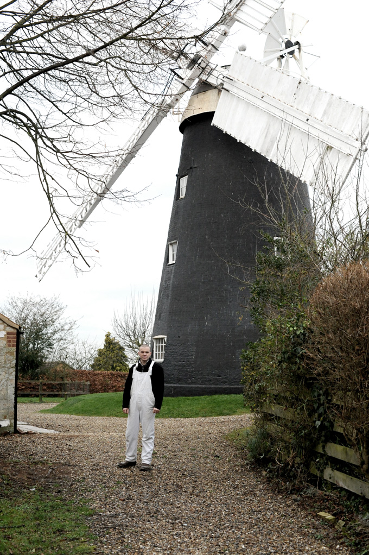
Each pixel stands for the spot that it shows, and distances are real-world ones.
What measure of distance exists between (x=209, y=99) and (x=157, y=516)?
595 inches

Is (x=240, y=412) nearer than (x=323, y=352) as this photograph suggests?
No

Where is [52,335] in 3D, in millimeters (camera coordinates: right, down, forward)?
(-7093, 3102, 28484)

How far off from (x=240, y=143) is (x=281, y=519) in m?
14.4

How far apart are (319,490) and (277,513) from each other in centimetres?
66

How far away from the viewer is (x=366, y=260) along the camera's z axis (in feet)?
19.1

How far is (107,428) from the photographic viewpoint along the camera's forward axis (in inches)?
535

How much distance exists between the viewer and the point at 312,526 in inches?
218

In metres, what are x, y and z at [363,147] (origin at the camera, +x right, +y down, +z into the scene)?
(4.86, -3.51, 14.39)

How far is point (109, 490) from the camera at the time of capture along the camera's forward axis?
683 centimetres

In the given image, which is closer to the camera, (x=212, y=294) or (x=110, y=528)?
(x=110, y=528)

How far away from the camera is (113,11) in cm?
649

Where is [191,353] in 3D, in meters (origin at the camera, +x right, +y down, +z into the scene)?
(0.23, 2.51, 17.61)

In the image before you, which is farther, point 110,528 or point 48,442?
point 48,442

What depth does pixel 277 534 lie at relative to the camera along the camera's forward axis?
539cm

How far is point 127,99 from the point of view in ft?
22.1

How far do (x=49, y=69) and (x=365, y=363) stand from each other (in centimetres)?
509

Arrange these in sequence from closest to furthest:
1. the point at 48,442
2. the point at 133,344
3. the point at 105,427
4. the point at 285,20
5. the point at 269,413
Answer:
the point at 269,413, the point at 48,442, the point at 105,427, the point at 285,20, the point at 133,344

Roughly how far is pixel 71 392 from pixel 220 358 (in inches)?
518

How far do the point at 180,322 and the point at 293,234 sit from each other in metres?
8.92

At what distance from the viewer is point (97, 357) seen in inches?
1474

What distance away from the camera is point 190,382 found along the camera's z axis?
1756 cm

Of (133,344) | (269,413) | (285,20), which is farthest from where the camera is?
(133,344)
